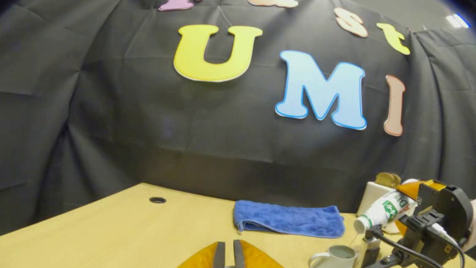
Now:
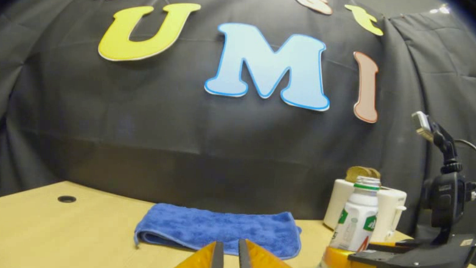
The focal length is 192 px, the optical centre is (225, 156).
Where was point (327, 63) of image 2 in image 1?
[365, 88]
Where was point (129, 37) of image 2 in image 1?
[204, 58]
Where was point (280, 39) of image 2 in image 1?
[330, 67]
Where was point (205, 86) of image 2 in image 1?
[275, 109]
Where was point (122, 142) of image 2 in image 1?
[208, 152]
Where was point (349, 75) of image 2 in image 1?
[381, 97]
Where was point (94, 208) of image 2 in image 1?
[186, 206]
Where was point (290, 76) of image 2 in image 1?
[338, 101]
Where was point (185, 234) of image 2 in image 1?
[272, 222]
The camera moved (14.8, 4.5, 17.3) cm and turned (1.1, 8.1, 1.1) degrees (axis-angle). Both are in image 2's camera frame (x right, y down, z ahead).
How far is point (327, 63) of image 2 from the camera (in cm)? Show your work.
In image 1: (365, 88)
Lens distortion: too large to triangulate
Depth by eye: about 56.3 cm
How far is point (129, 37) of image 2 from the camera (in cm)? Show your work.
In image 1: (204, 58)
Lens distortion: too large to triangulate
Depth by eye: about 49.0 cm
